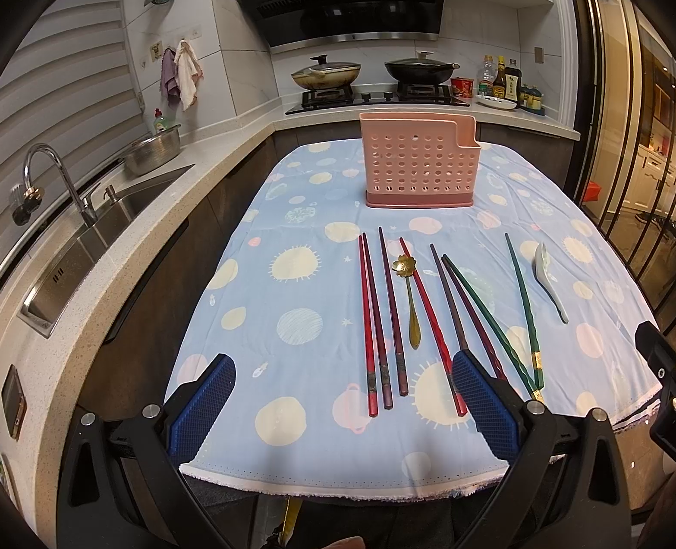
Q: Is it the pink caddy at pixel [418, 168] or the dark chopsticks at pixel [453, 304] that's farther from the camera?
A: The pink caddy
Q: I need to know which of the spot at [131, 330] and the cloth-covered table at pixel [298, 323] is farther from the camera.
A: The spot at [131, 330]
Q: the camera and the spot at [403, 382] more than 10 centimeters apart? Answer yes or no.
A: Yes
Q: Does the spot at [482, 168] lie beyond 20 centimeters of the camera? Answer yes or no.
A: Yes
